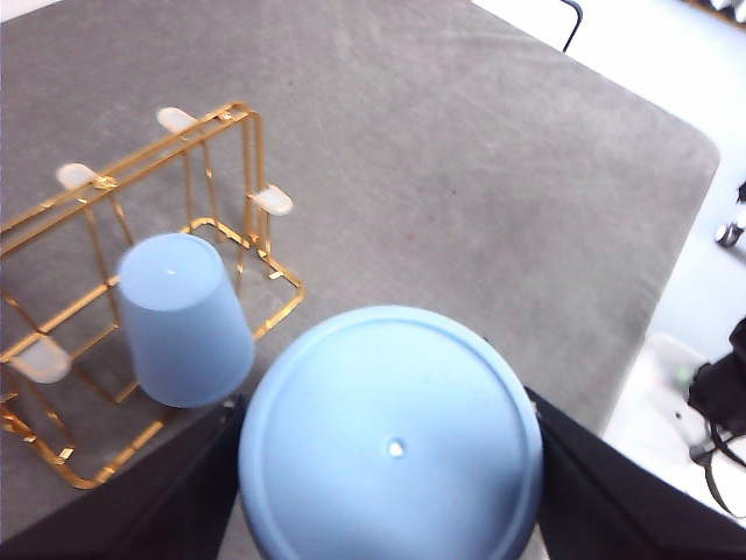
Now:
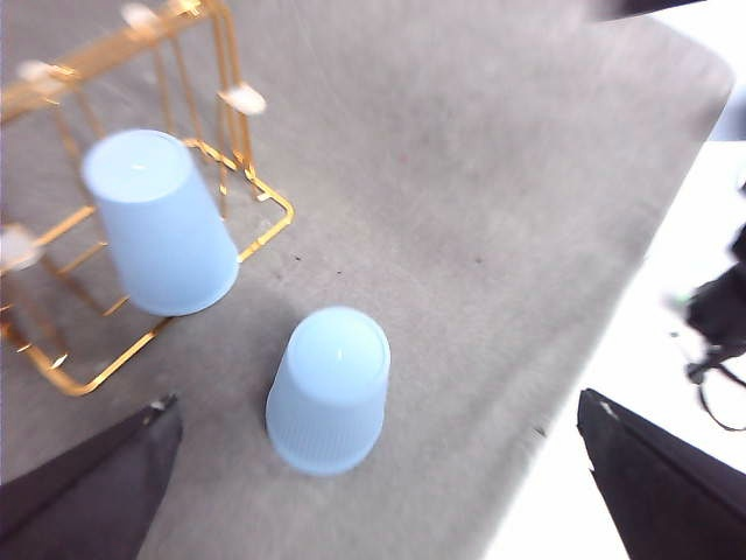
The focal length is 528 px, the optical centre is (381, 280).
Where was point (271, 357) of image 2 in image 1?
hidden
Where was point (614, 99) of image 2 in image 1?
[609, 178]
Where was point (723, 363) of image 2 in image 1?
[726, 445]
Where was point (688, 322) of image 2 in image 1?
[690, 403]
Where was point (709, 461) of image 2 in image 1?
on the gripper
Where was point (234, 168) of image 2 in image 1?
[248, 246]
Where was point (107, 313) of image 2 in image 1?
[117, 400]
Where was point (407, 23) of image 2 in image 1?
[411, 103]
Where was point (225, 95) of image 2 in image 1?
[254, 195]
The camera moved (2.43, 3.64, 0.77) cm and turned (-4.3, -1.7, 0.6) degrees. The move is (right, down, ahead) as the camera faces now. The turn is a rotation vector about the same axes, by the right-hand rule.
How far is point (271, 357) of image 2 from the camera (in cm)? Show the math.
In image 1: hidden, so can't triangulate
Depth by eye ≈ 41.7 cm
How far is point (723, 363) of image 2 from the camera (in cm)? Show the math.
In image 1: (726, 445)
Lens distortion: small
With the camera's turn undone = (726, 445) rotated by (4.3, 1.7, -0.6) degrees = (743, 402)
Parallax in y = 402 − 363 = 39 px
Pixels from centre = 402 − 280 = 122 px
Depth = (focal length × move down − pixels from centre × move ahead) / parallax = (528 × 3.64 − 122 × 0.77) / 39 = (1921.92 − 93.94) / 39 = 1827.98 / 39 = 46.9 cm
